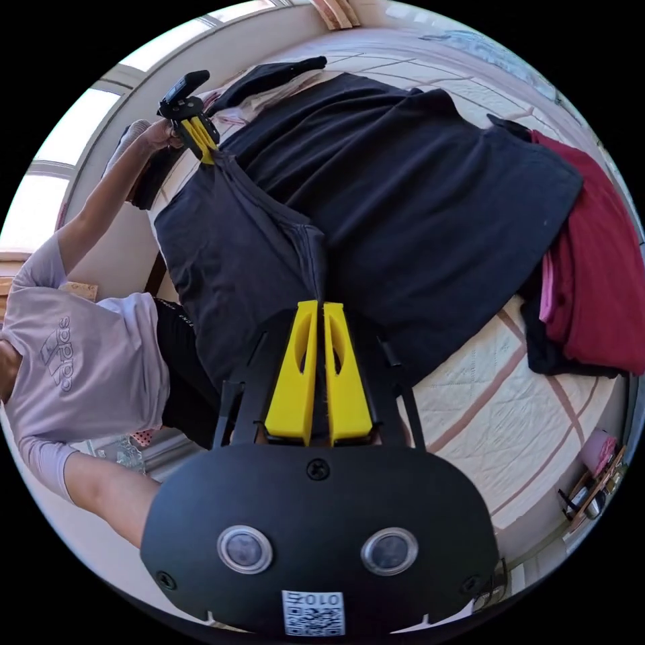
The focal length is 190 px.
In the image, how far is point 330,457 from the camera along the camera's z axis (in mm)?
48

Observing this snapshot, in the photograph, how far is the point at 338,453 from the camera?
4.9 cm
